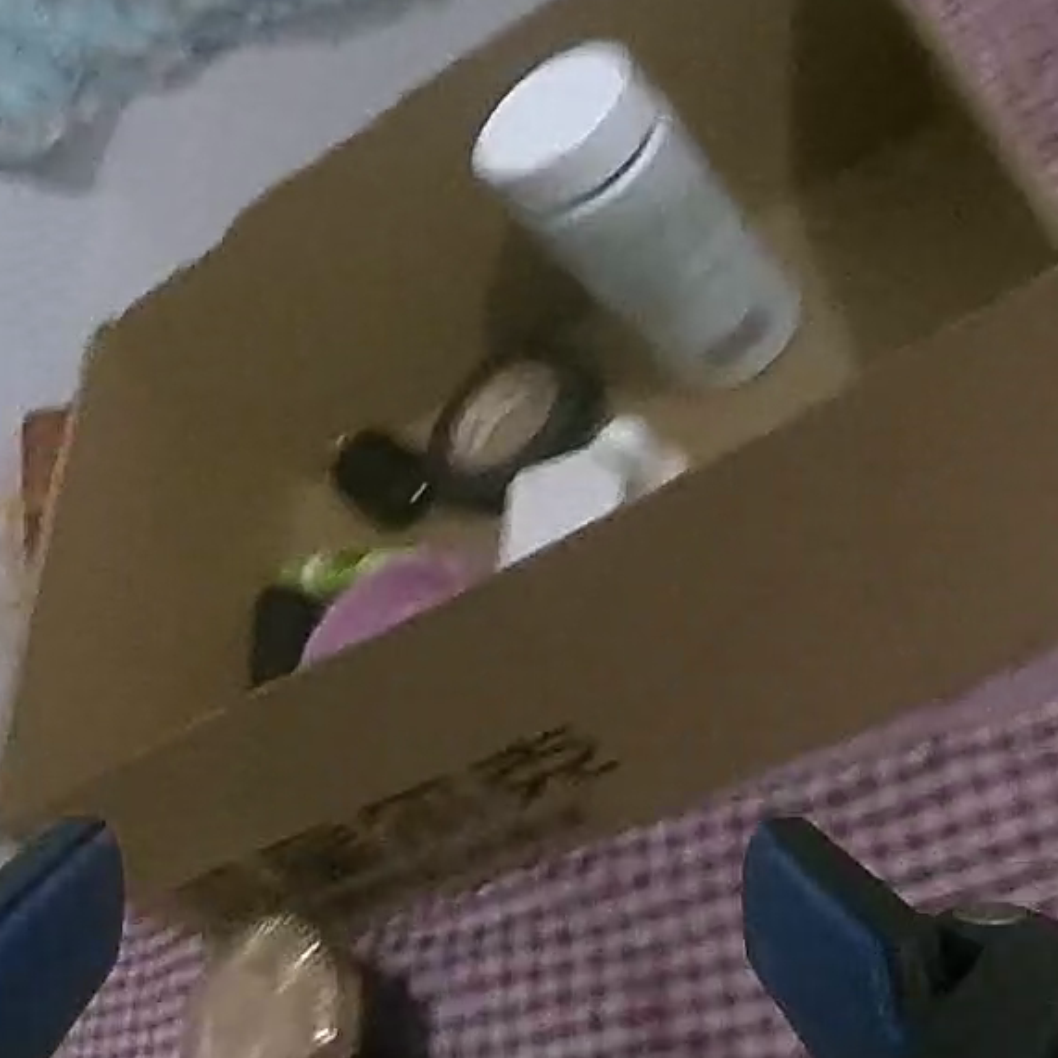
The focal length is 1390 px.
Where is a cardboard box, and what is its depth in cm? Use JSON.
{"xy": [945, 482], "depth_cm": 25.6}
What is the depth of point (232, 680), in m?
0.464
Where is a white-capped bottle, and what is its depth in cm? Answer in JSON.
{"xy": [606, 173], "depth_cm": 35.7}
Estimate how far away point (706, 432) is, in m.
0.410
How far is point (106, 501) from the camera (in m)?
0.451
